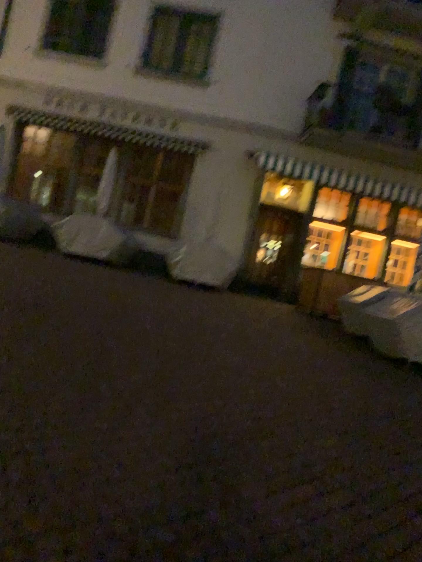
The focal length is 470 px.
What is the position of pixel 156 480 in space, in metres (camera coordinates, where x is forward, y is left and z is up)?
(2.26, 0.26, -0.99)

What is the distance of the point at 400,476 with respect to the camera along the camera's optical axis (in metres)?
2.81

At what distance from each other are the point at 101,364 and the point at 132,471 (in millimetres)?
1262

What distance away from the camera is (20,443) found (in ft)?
7.43

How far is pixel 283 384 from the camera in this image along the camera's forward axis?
12.9 ft

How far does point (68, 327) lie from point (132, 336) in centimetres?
57

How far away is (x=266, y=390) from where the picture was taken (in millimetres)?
3764

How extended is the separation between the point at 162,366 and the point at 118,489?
1699 mm

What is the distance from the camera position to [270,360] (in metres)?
4.52

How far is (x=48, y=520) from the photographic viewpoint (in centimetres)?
183

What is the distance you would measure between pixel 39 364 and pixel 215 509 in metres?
1.64

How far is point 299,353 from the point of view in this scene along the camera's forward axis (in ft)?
16.1

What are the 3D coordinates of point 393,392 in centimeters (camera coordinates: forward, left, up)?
(433, -170, -109)

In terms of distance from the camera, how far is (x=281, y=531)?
2098 millimetres

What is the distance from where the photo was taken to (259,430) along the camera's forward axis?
313 centimetres

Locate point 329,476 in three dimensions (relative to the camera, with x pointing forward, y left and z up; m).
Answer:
(2.74, -0.70, -1.18)

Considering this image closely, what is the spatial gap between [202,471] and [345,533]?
2.42 feet
